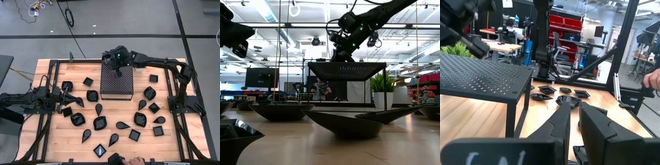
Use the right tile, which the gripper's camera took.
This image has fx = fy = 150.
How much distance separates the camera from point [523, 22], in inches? Estimated at 144.5 in.
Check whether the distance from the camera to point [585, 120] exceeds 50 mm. Yes
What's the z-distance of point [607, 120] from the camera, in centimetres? 7.0 cm, roughly.
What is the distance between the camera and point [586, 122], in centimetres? Looks like 8.1 cm.
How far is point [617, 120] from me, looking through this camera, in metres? Around 0.504 m.
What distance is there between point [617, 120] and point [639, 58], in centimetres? I'd say 387.7 cm.
